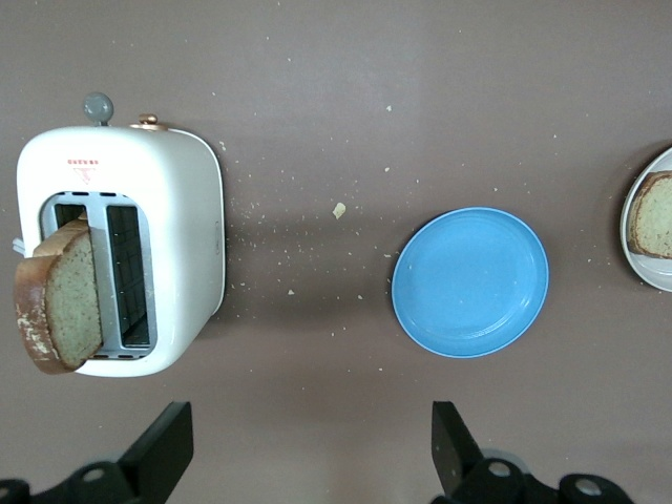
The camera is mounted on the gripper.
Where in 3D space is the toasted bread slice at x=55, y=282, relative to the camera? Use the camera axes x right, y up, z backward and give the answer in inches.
-8.1, -0.8, -11.4
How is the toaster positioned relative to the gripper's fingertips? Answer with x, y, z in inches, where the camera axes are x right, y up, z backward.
-5.8, 4.9, -6.3
